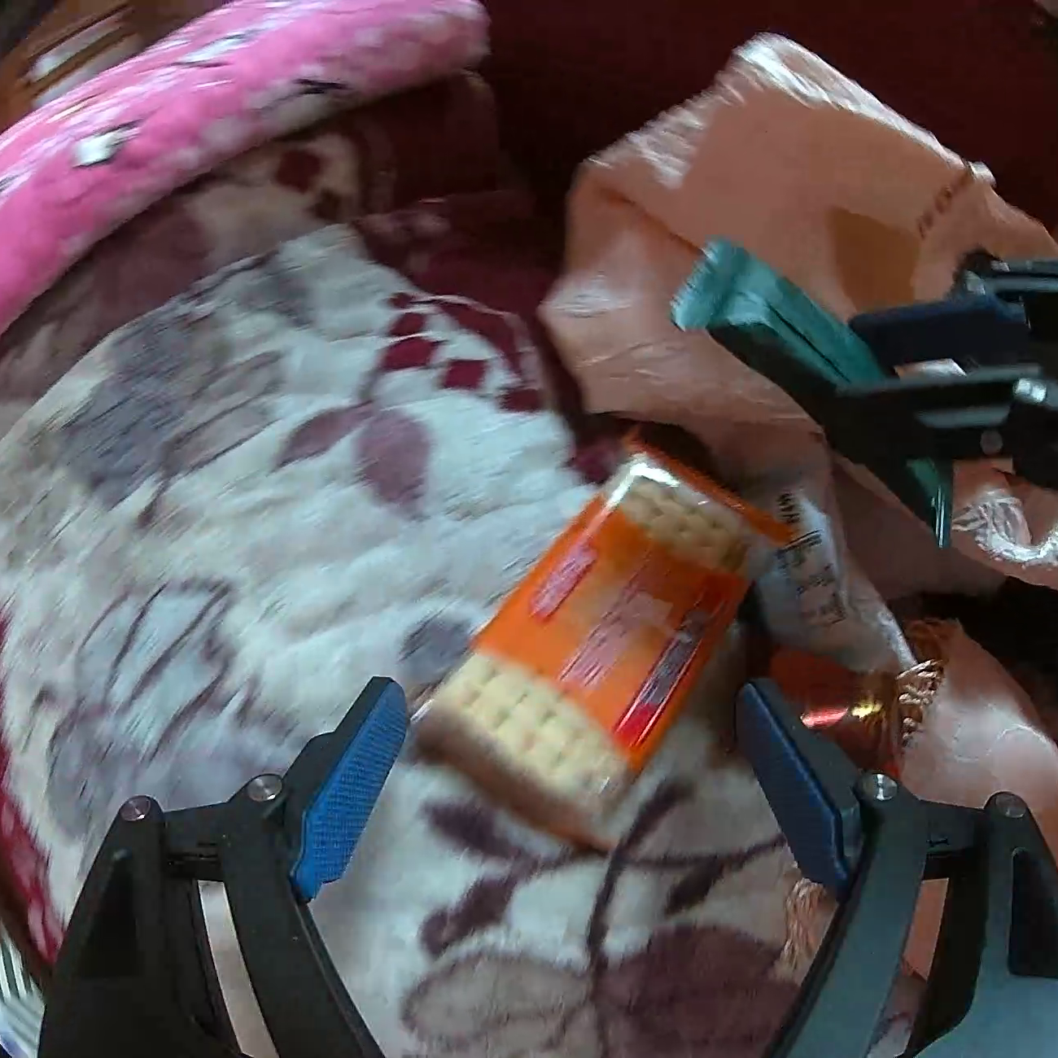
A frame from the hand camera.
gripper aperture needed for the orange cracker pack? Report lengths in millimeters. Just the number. 59
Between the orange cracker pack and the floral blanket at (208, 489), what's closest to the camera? orange cracker pack
